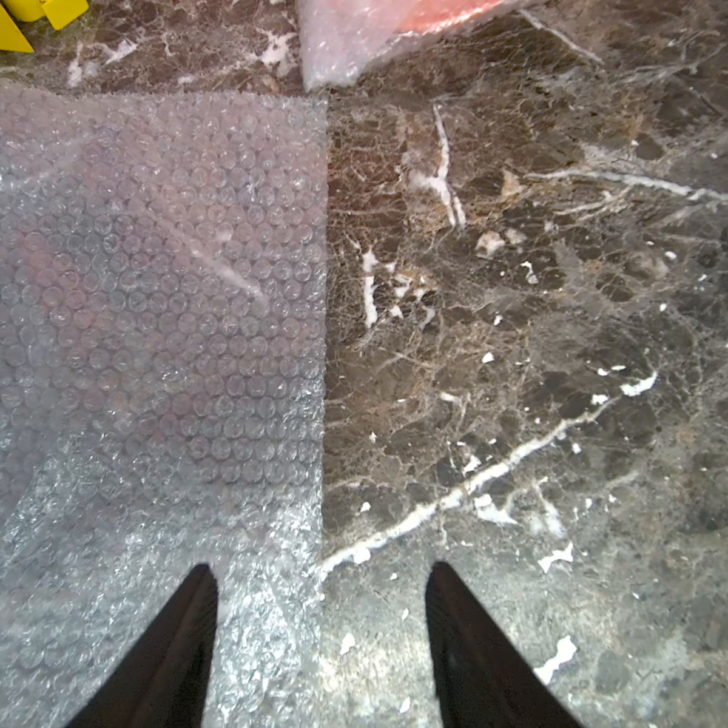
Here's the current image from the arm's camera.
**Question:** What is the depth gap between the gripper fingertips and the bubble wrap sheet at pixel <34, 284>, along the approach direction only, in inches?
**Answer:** 5.6

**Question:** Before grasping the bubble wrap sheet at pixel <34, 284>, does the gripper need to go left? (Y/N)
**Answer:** Y

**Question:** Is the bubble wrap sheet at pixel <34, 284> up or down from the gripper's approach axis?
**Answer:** up

